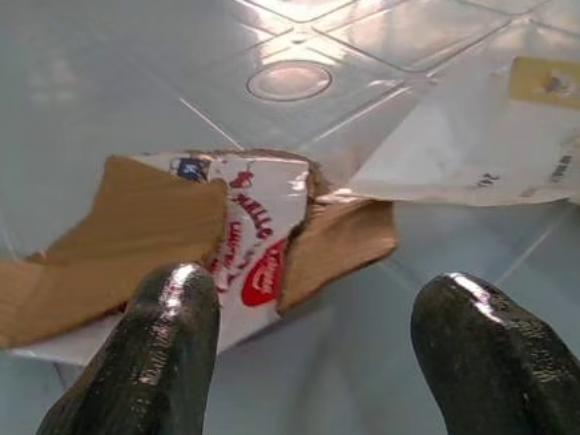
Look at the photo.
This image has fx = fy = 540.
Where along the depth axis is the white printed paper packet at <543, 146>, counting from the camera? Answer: about 7.6 inches
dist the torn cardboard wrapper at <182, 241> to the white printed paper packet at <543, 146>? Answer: about 5.2 inches
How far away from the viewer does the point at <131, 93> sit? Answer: about 13.1 inches
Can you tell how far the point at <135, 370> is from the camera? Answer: about 2.6 inches
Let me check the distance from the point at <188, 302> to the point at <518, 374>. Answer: about 1.9 inches
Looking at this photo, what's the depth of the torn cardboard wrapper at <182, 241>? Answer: about 7.4 inches
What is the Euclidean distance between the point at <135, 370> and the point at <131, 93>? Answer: about 11.6 inches
